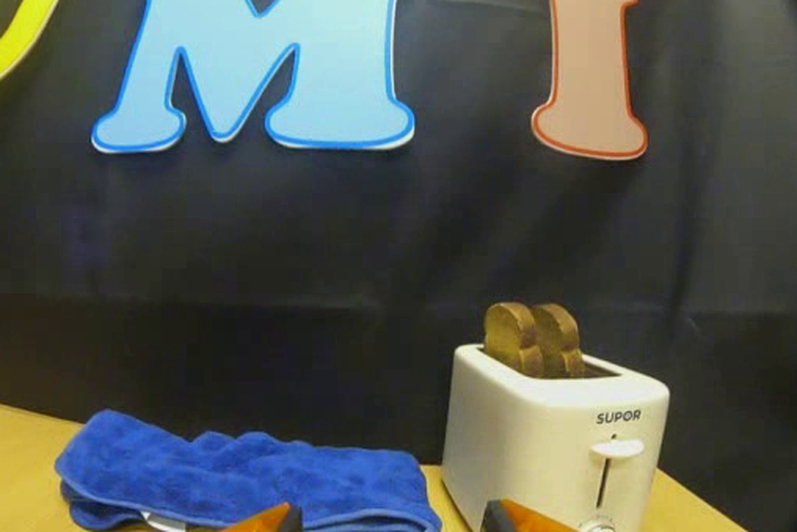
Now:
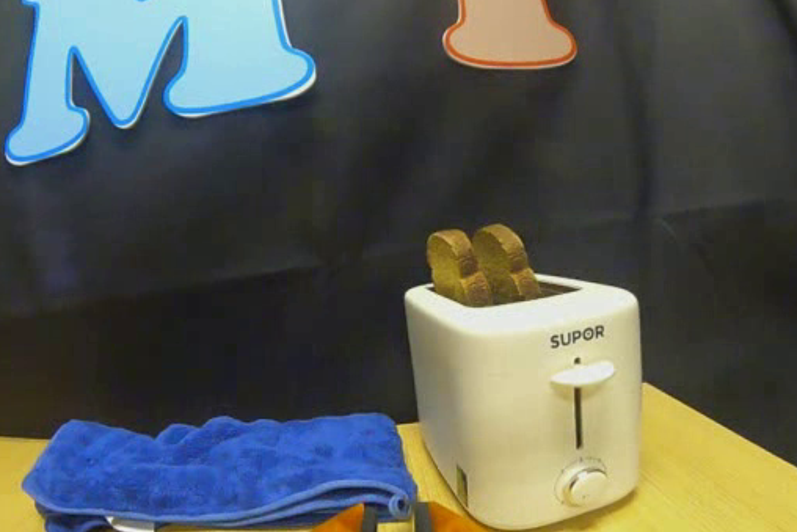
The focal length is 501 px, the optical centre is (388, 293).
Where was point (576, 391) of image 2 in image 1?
[607, 461]
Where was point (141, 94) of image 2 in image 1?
[243, 112]
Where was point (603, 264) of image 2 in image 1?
[631, 350]
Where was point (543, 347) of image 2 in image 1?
[590, 422]
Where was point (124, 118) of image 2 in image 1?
[222, 132]
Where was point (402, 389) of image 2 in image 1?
[429, 434]
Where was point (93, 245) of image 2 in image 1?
[164, 248]
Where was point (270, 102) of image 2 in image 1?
[366, 149]
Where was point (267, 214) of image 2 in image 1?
[342, 253]
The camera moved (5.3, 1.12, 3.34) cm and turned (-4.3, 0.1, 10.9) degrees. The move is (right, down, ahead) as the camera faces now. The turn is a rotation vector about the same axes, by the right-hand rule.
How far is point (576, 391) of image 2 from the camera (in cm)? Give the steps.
Same point in image 1: (607, 461)
Lens distortion: too large to triangulate
Estimated depth ≈ 25.6 cm
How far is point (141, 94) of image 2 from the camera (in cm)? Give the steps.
Same point in image 1: (243, 112)
Lens distortion: too large to triangulate
Estimated depth ≈ 40.5 cm
